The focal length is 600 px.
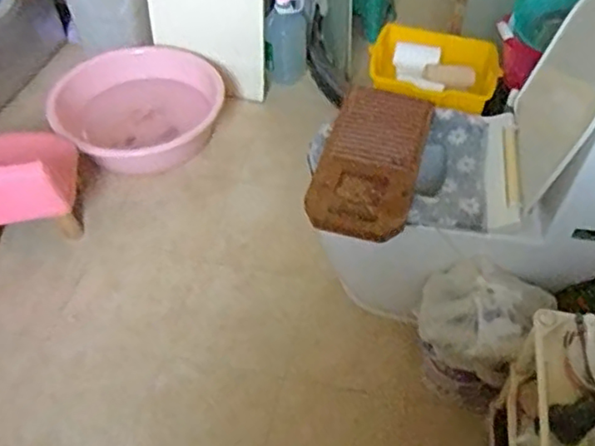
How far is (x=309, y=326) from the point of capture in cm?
156.1

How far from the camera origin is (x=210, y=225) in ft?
5.81

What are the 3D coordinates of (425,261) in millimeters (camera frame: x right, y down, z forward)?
(358, 108, 1633)

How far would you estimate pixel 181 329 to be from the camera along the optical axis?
1.56 m

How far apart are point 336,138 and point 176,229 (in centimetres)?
66.3

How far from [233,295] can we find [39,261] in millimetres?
479

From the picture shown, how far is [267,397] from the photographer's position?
4.841ft

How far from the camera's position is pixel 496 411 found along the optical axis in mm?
1291

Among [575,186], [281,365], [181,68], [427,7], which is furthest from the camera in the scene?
[427,7]

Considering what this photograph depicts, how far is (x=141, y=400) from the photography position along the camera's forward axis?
1.46 meters

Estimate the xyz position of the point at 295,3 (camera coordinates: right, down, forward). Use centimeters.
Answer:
(0.4, -71.5, 198.8)

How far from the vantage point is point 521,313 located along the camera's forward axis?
3.731 feet

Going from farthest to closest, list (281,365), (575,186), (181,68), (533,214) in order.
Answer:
(181,68) > (281,365) > (533,214) > (575,186)

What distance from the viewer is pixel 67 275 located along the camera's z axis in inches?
63.02

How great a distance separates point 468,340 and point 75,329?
3.087 ft

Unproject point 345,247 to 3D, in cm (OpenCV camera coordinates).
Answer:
(14.1, 6.9, 167.0)

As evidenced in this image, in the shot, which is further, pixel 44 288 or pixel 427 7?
pixel 427 7

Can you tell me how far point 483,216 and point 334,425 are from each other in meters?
0.61

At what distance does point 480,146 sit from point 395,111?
21.3cm

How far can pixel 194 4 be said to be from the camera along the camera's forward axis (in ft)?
6.66

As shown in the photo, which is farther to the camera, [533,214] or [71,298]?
[71,298]

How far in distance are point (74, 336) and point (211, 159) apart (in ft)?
2.22

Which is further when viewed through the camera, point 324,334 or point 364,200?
point 324,334
